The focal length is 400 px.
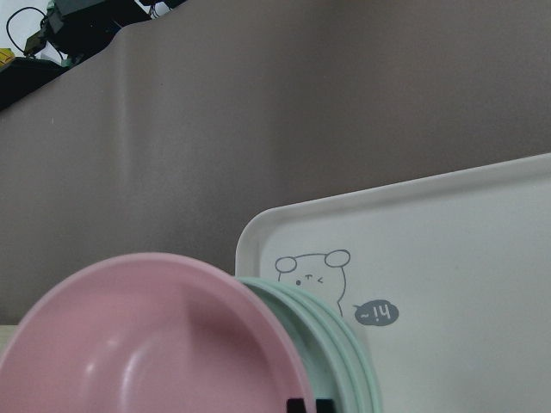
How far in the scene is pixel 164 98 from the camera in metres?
0.431

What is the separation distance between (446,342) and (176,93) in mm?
344

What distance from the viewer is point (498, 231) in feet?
0.755

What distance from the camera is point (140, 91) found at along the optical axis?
0.459 meters

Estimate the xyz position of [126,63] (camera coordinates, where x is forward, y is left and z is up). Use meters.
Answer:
(0.489, 0.184, 0.175)

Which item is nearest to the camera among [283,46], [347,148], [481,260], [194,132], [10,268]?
[481,260]

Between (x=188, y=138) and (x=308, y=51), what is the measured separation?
142 millimetres

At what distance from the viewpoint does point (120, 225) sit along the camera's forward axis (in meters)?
0.417

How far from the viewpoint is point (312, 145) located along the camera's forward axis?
1.035ft

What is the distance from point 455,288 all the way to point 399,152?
0.320 feet

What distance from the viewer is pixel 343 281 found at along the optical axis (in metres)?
0.270

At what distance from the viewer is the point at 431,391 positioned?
0.226m

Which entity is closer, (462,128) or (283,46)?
(462,128)

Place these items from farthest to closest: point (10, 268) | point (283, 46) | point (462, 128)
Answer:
point (10, 268) → point (283, 46) → point (462, 128)

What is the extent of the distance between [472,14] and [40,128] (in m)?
0.557

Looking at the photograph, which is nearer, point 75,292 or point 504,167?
point 75,292

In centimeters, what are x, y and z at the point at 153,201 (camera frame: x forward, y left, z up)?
(39.9, 12.3, 0.3)

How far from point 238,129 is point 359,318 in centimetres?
19.8

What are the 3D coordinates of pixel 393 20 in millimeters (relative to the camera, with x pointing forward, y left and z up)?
(305, -90, 142)

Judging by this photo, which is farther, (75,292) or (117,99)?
(117,99)

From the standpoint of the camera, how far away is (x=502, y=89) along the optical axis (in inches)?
9.89

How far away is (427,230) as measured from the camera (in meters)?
0.251

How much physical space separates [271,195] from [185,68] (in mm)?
195
